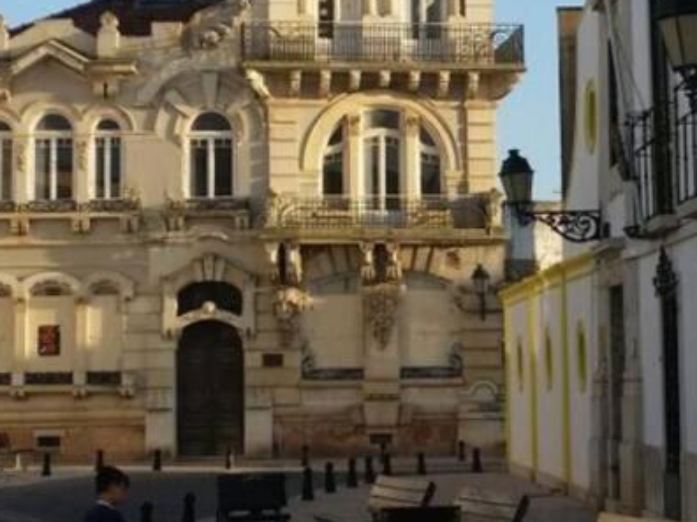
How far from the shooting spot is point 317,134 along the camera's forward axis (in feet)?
150

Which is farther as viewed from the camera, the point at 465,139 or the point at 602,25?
the point at 465,139

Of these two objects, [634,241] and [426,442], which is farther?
[426,442]

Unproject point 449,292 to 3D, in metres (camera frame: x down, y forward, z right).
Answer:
(0.63, 45.64, 2.03)

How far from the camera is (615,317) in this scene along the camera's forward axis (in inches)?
995

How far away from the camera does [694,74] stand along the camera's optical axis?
610 inches

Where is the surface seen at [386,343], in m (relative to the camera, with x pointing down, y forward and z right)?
(1.63, 45.24, 0.75)

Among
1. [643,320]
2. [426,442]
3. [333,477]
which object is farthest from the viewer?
[426,442]

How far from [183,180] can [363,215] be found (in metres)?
3.67

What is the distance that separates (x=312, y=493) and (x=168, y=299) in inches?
548

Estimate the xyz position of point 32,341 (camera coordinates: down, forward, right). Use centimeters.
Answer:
(159, 4572, -624)

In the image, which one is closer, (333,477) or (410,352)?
(333,477)

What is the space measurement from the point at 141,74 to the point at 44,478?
1031cm

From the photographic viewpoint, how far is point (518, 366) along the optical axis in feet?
117

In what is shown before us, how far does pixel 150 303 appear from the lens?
4556 cm

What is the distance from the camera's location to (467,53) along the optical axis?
4576 centimetres

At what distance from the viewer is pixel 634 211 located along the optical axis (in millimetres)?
23019

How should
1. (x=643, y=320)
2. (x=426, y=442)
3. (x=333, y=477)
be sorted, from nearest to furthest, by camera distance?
1. (x=643, y=320)
2. (x=333, y=477)
3. (x=426, y=442)

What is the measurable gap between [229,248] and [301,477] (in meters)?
10.1

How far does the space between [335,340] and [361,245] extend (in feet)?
6.58

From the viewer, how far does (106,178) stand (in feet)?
151

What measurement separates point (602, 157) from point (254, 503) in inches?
295

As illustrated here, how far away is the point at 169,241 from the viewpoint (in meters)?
45.6
